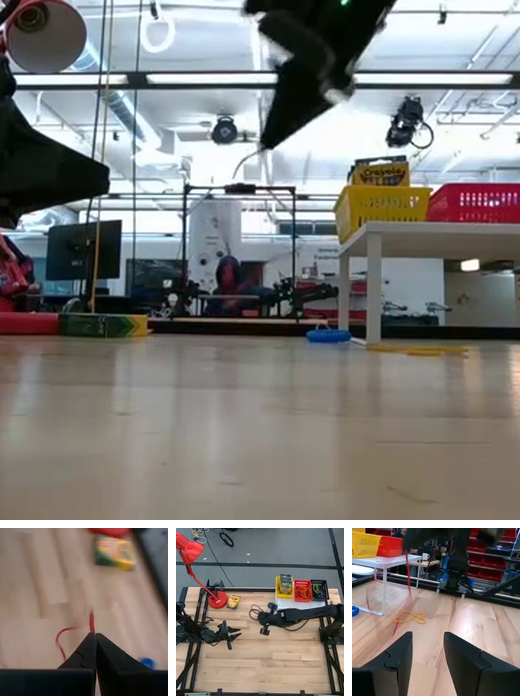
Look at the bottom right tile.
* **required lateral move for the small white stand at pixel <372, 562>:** Left.
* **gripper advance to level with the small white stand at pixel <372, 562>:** 0.273 metres.
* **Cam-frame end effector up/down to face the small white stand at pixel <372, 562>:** Up.
